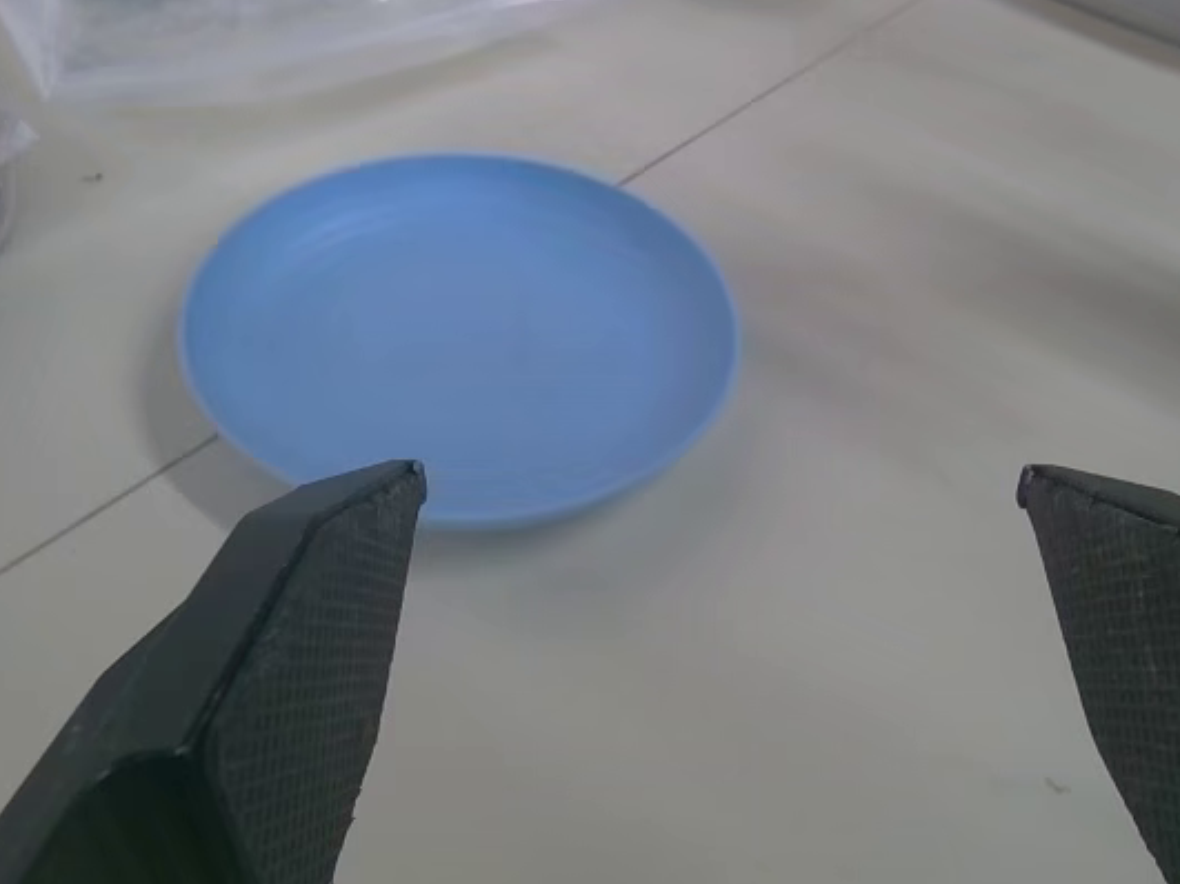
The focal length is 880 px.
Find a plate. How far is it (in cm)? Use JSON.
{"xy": [494, 320], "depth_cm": 32.5}
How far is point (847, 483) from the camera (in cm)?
29.7
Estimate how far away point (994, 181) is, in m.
0.46
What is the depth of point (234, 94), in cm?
40.3
